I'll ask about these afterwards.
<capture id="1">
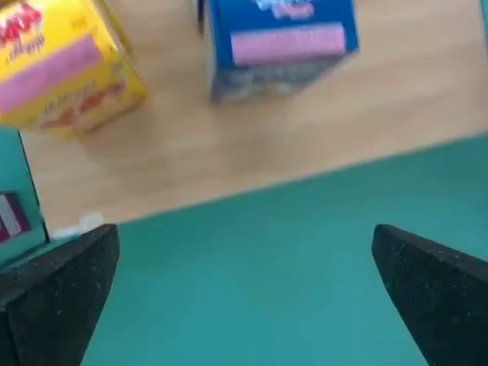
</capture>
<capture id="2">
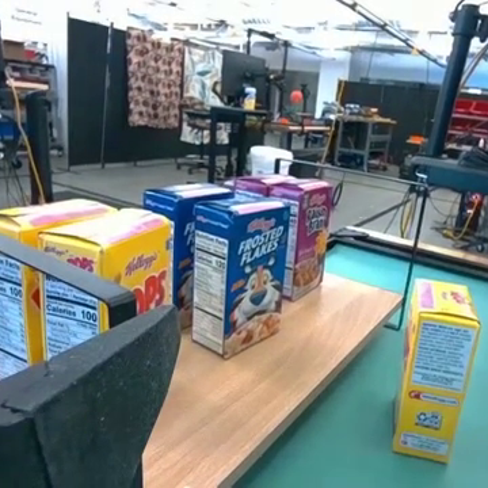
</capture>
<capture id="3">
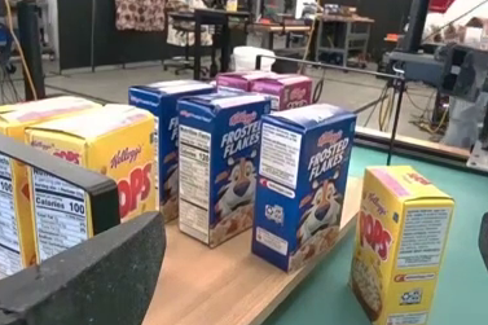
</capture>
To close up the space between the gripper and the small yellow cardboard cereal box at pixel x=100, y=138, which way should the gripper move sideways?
Left

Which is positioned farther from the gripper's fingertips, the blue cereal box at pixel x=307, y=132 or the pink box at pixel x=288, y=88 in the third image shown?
The pink box

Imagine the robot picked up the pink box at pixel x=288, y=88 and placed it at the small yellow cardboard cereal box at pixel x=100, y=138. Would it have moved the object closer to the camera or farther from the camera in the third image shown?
Closer

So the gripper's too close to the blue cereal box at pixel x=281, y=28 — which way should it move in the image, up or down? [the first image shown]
Down

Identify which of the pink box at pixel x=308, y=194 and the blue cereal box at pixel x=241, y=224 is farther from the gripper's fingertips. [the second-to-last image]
The pink box

